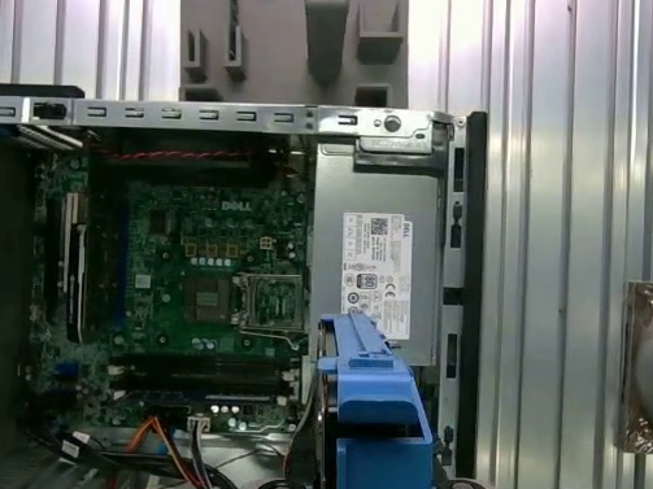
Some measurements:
From where this photo was taken, how far away is point column 535, row 240? Reply in plain English.
48.2 centimetres from the camera.
Is it more than 20 centimetres from the camera to point column 406, row 440?
No.
In this picture, how far from the camera is point column 556, row 38? Reply in plain English.
About 48.9 centimetres.
How far is it from point column 194, row 349 over to point column 406, row 440? Reply in plain English.
Approximately 37.3 centimetres.
How far from the camera would you say point column 191, row 397 is? Reply in plain English.
44.2 centimetres.
Please report the distance between the lens and point column 194, row 349. Reply in plain English.
The depth is 45.6 centimetres.
